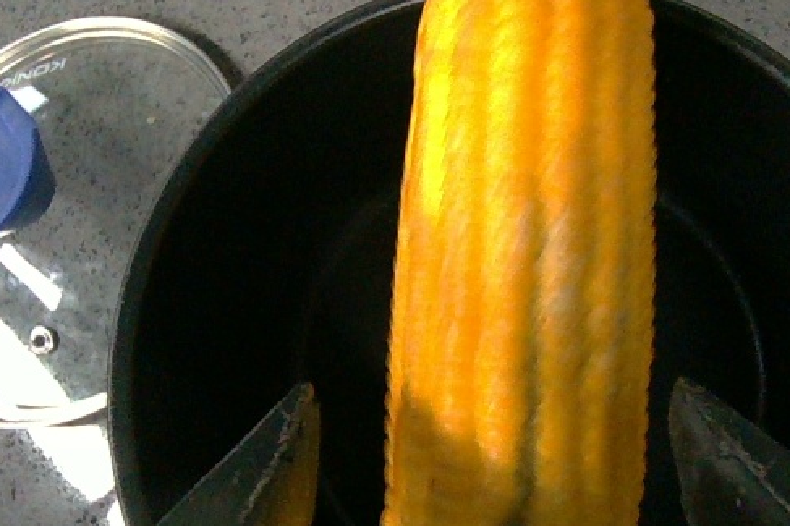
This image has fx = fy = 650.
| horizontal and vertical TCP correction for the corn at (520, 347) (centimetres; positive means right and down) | 0.4, -1.3 |
